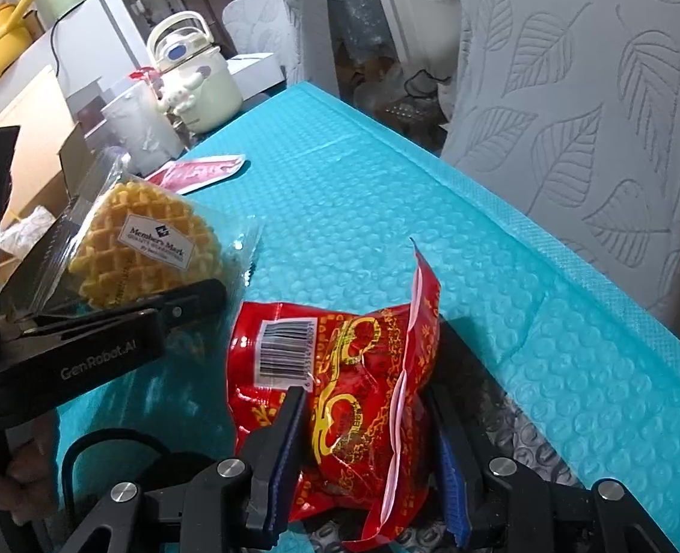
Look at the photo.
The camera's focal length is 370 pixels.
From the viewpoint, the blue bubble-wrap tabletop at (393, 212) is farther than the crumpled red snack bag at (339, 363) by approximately 0.084 m.
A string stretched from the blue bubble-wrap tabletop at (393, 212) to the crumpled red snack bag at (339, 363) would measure 0.106 m.
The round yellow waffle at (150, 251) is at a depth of 0.171 m.
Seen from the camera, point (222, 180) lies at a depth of 0.309 m.
